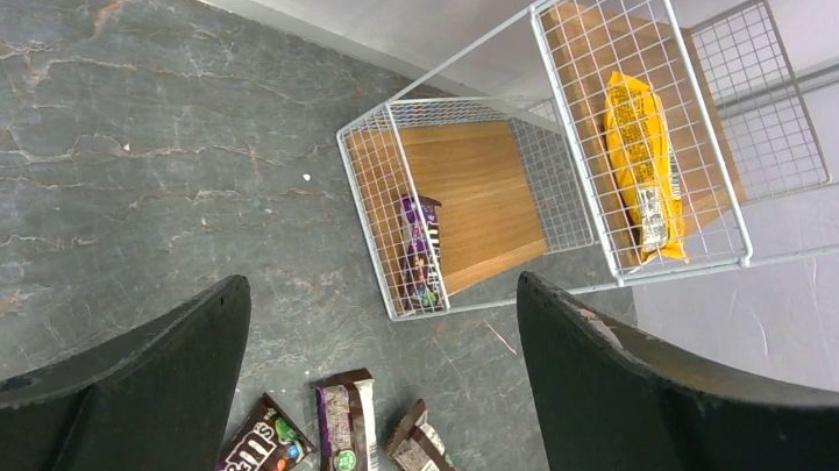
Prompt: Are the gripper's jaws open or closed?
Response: Open

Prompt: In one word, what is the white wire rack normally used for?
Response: Storage

Prompt: Give me a length estimate for the yellow bag @ 644,166. Answer in millimeters.
Response: 119 millimetres.

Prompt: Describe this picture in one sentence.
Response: Two dark gripper jaws are spread above a grey, marble-patterned floor with brown snack packets on it, beside a white wire rack holding a yellow packet on its upper shelf and a purple and brown one on its lower shelf.

